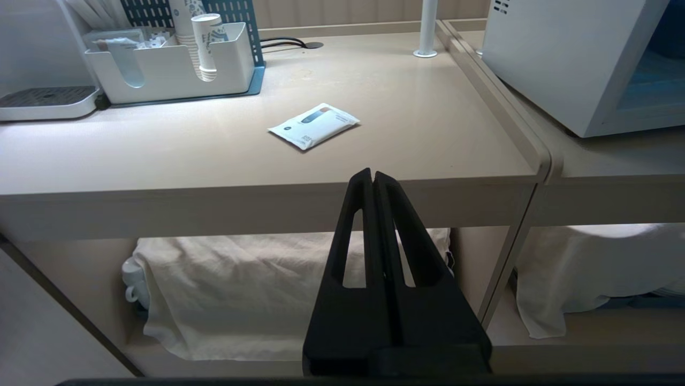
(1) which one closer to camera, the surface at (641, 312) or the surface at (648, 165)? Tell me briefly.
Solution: The surface at (648, 165) is nearer.
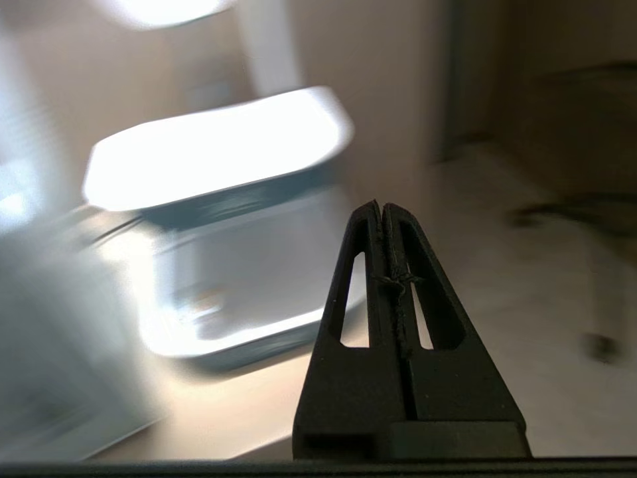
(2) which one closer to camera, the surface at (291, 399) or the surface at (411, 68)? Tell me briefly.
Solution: The surface at (291, 399) is nearer.
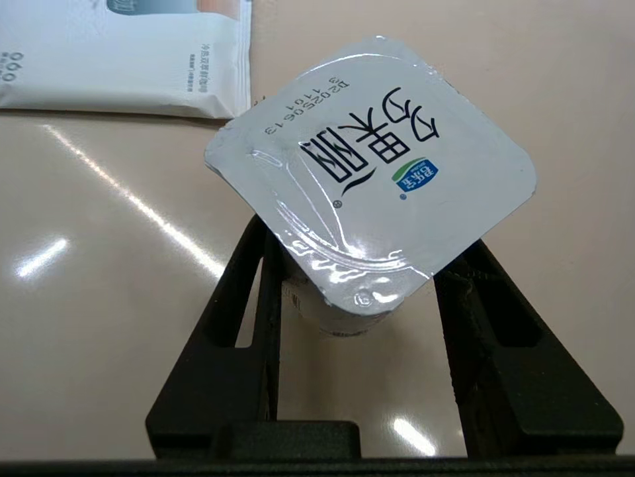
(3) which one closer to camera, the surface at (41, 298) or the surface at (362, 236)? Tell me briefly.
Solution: The surface at (362, 236) is nearer.
